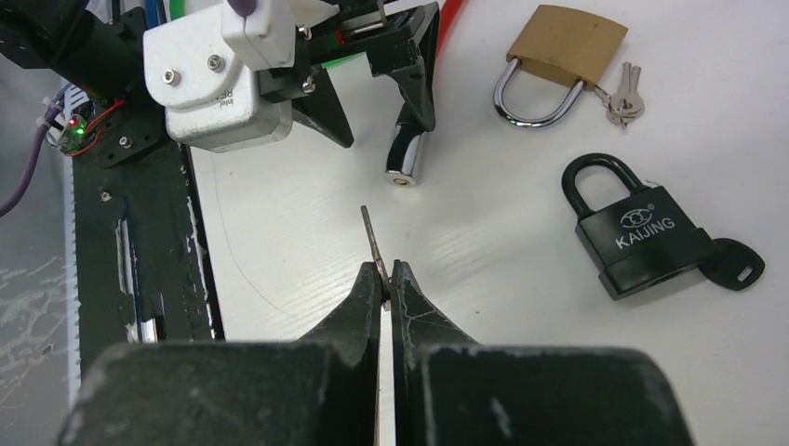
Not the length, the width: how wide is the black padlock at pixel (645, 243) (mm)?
About 53 mm.
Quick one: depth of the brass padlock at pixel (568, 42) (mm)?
About 282 mm.
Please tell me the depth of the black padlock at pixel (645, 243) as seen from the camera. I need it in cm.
About 21.6 cm.
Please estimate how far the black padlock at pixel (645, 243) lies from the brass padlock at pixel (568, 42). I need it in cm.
About 15.5 cm.
